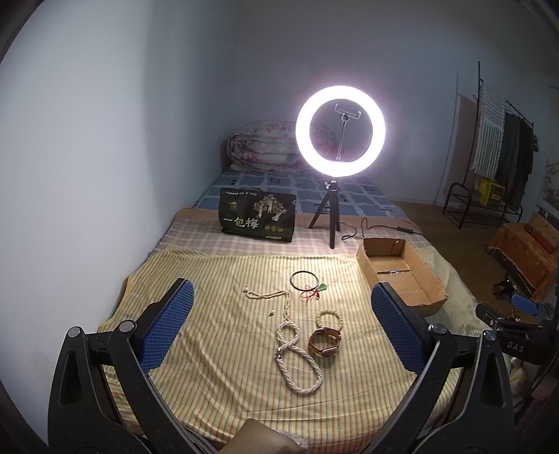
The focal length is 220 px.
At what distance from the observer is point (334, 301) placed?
45.3cm

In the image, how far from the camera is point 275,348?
0.349 meters

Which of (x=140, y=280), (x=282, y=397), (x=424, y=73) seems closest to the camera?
(x=282, y=397)

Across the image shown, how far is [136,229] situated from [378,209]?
3.257 ft

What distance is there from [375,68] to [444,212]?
159.4cm

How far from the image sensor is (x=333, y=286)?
0.500 metres

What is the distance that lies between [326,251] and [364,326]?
0.276m

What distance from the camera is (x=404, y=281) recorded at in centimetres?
50.1

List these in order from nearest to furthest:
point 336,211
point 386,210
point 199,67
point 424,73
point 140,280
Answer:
point 140,280 < point 336,211 < point 199,67 < point 386,210 < point 424,73

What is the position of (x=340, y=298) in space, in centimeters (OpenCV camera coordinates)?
(14.0, 18.0, 46.3)

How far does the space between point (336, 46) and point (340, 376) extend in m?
2.049

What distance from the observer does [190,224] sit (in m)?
0.703

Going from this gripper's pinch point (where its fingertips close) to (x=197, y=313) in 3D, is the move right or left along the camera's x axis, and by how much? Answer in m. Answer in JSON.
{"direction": "left", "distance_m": 0.171}

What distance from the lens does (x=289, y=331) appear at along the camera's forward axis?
384mm

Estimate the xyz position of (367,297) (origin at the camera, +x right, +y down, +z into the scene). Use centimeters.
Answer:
(20.9, 18.4, 46.3)

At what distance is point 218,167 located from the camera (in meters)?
1.253

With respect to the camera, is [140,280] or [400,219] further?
[400,219]

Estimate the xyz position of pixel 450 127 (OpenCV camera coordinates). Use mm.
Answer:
(1814, -980, 1588)

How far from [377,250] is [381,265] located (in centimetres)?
5.2

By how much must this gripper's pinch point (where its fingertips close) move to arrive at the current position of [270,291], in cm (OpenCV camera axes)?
(-2.2, 12.9, 35.0)

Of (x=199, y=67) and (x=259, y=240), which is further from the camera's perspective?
(x=199, y=67)

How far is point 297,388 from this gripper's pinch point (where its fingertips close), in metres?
0.280

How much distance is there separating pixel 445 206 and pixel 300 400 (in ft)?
7.554

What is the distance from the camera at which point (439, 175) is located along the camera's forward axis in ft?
6.072

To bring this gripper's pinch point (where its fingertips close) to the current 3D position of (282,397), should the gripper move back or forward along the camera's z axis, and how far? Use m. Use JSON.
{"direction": "forward", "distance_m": 0.131}

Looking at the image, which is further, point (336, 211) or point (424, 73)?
point (424, 73)

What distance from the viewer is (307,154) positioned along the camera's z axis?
0.558 metres
